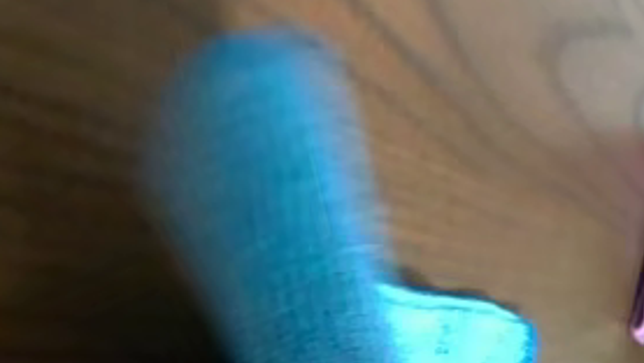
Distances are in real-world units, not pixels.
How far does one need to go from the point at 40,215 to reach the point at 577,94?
25.9cm

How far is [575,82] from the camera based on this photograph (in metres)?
0.324

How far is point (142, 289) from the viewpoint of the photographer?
15.1 cm

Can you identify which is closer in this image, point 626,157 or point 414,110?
point 414,110

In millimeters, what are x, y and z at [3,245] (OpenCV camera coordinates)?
(-53, 11, 125)

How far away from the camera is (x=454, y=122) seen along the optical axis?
0.244 metres

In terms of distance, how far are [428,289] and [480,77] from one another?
2.83 inches

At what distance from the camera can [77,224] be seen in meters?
0.136

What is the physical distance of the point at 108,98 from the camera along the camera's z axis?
0.451 feet

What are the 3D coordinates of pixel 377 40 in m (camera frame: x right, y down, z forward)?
(0.015, -0.037, 0.202)

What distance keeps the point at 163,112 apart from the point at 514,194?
178 millimetres

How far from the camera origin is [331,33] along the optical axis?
0.611 feet

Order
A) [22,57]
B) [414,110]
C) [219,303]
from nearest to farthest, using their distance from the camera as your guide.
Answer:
[22,57], [219,303], [414,110]

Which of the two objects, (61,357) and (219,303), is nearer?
(61,357)

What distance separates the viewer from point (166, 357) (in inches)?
6.25

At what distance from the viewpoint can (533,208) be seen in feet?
1.012

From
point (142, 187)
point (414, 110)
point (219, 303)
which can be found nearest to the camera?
point (142, 187)

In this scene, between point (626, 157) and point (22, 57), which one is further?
point (626, 157)

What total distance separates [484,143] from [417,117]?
48 mm

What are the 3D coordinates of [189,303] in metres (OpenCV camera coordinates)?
(-0.029, 0.026, 0.162)

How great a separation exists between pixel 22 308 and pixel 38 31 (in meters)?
0.047

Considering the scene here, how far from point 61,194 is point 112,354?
0.116 ft

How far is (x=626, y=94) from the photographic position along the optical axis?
384mm
